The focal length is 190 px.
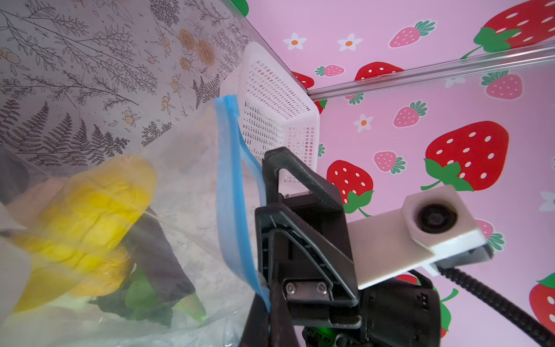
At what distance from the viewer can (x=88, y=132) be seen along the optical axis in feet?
0.799

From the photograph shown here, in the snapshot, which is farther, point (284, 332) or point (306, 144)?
point (306, 144)

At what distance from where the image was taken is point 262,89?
1.501ft

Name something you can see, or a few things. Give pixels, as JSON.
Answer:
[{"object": "strip", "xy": [231, 192]}]

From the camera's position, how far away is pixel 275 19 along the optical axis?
475 mm

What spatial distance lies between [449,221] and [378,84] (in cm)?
69.8

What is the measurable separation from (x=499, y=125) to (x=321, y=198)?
2.272ft

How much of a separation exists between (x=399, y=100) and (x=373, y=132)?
0.391 feet

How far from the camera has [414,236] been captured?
0.125m

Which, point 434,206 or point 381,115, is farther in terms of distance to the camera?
point 381,115

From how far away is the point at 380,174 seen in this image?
2.174ft

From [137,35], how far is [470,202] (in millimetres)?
824

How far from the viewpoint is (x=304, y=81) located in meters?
0.737

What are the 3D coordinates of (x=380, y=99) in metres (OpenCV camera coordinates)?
(0.390, -0.270, 0.679)

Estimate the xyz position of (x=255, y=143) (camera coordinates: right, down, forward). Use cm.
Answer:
(-3.6, -9.5, 51.6)

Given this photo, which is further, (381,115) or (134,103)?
(381,115)

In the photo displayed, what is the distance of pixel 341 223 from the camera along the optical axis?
151mm

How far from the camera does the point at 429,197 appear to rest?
0.428 feet
